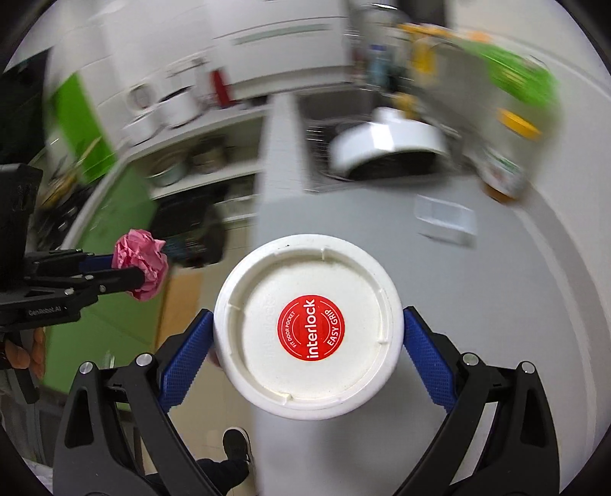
Q: Work out how much farther the counter at (497,305) lies from the camera than the round white lid at (307,336) does.
A) 8.3 cm B) 12.8 cm
A: B
Q: The spot at (493,220) is further than the spot at (265,436) by how much?
A) 6.4 cm B) 3.2 cm C) 1.6 cm D) 12.8 cm
A: D
Q: What's the distance to the spot at (348,175) from the camera position?
A) 42.9 cm B) 26.2 cm C) 16.0 cm
A: A
Q: Camera distance of the spot at (129,324)?
A) 142.1 cm B) 90.9 cm
A: B
